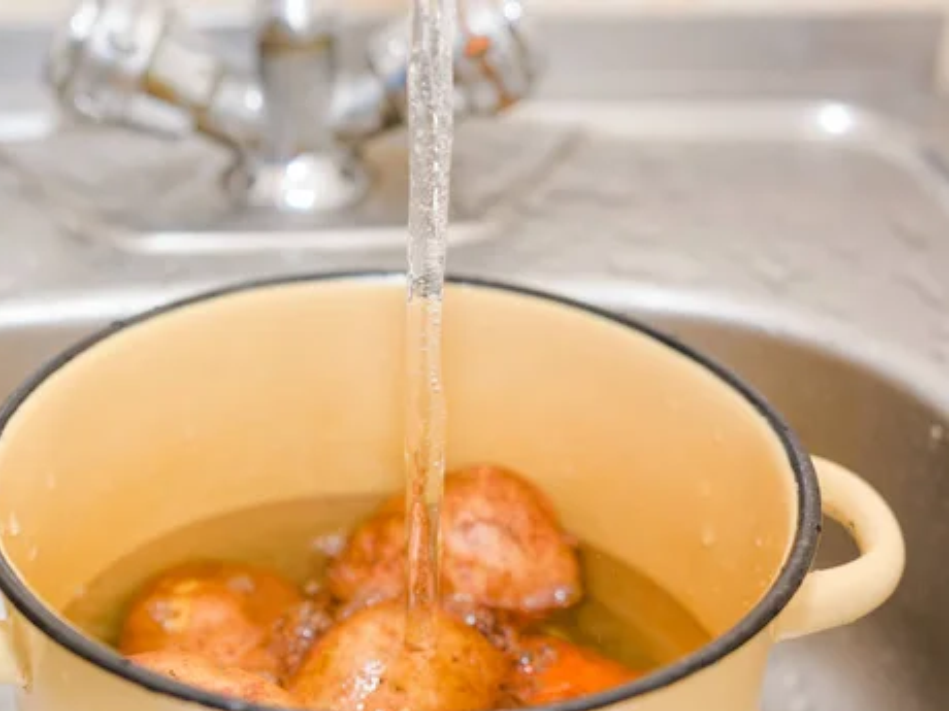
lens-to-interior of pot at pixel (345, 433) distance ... 0.604 meters
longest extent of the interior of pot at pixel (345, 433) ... 0.205 meters
